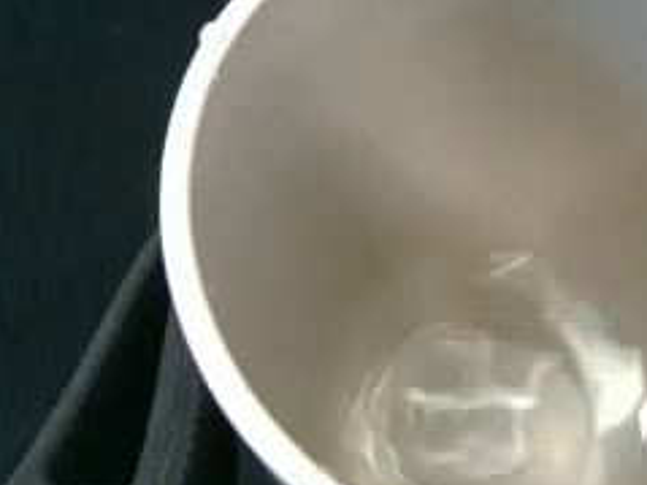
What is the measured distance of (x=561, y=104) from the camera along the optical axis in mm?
120

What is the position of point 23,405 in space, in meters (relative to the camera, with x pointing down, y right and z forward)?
(0.035, -0.064, 0.198)

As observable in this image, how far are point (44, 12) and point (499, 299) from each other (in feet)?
0.506

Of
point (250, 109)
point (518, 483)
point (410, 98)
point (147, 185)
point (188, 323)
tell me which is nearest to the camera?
point (188, 323)

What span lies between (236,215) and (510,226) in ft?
0.190

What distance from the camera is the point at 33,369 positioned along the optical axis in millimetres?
201

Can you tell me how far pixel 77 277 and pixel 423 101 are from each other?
11.7cm

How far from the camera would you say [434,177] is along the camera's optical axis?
0.132 metres

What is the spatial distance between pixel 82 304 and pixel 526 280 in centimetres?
10.7

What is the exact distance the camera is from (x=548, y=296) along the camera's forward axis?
0.147 m

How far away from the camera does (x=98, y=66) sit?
23.3cm

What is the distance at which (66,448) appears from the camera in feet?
0.282

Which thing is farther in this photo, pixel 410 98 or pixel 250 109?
pixel 410 98

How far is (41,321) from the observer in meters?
0.206

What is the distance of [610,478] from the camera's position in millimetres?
135

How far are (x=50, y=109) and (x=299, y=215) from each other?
133 millimetres

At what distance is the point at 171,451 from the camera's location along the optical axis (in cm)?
8.3

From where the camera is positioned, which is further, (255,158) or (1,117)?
(1,117)

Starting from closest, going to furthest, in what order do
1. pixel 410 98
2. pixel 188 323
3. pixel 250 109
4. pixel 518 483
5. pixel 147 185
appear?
pixel 188 323 < pixel 250 109 < pixel 410 98 < pixel 518 483 < pixel 147 185

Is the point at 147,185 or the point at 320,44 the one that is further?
the point at 147,185

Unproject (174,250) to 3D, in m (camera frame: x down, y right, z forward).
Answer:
(0.001, -0.013, 0.080)

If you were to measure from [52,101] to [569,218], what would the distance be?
0.478 feet

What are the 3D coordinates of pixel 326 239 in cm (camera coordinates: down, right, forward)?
(0.0, 0.1, 12.7)
